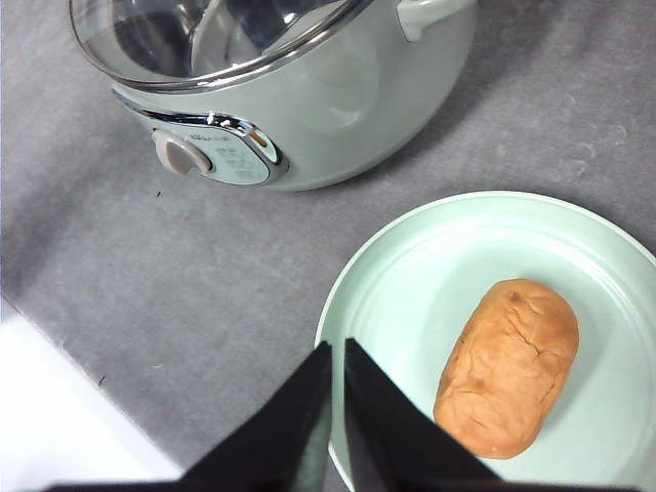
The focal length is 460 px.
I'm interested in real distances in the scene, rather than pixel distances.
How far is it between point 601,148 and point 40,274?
46.3cm

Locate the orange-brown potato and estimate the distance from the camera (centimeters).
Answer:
(509, 365), 21.7 centimeters

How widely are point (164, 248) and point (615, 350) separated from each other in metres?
0.326

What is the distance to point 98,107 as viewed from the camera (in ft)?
1.564

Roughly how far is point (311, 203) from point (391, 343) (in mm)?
124

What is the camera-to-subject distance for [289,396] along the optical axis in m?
0.093

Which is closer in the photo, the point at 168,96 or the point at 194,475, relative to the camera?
the point at 194,475

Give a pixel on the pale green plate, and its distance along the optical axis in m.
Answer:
(410, 288), 0.296 m

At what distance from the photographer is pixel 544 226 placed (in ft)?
0.895

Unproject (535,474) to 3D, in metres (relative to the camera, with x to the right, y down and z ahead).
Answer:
(0.105, 0.121, 0.247)

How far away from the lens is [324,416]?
0.095m

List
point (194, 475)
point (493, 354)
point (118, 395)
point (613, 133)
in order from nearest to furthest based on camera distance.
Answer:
point (194, 475) < point (493, 354) < point (613, 133) < point (118, 395)

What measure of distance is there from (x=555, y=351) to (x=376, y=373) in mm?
146

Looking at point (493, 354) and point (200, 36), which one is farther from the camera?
point (200, 36)

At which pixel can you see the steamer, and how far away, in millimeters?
[338, 103], 253 millimeters

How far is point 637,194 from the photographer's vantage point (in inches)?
10.88

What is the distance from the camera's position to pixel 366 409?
0.087 meters

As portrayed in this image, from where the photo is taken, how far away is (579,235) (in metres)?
0.263

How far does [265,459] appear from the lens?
0.235 ft

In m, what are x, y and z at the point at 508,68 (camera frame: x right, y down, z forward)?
(0.123, -0.126, 0.333)
